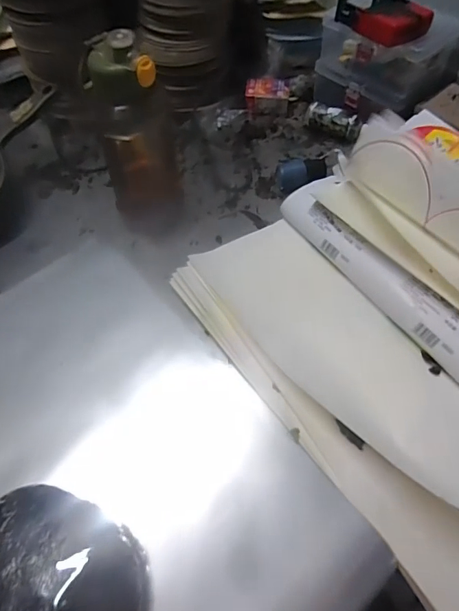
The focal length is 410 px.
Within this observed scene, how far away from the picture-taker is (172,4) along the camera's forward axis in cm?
60.9

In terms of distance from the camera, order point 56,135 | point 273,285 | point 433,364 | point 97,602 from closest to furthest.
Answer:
1. point 97,602
2. point 433,364
3. point 273,285
4. point 56,135

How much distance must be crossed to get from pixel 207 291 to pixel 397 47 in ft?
1.48

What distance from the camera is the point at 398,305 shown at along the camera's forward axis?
1.603 feet

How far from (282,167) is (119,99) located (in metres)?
0.28

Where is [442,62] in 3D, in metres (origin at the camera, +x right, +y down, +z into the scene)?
(0.327, -0.373, 0.622)

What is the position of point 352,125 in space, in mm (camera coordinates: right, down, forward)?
(197, -289, 653)

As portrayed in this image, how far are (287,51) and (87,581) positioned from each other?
0.79 meters

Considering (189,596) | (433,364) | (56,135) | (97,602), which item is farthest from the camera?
(56,135)

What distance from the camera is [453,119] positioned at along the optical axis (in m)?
0.61

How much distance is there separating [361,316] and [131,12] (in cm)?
58.8

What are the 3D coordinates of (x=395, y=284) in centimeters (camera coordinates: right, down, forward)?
(20.0, -2.5, 49.0)

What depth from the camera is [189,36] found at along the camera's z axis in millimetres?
641

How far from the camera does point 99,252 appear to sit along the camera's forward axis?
56.3cm

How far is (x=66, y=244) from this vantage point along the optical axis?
0.57 m

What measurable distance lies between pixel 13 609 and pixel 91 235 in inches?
17.25

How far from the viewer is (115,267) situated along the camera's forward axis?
542mm

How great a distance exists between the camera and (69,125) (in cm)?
74.4

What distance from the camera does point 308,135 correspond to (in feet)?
2.20

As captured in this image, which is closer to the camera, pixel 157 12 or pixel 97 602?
pixel 97 602

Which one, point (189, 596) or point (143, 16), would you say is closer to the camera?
point (189, 596)

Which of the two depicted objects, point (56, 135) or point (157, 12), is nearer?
point (157, 12)

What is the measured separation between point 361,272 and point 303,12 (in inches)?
17.30
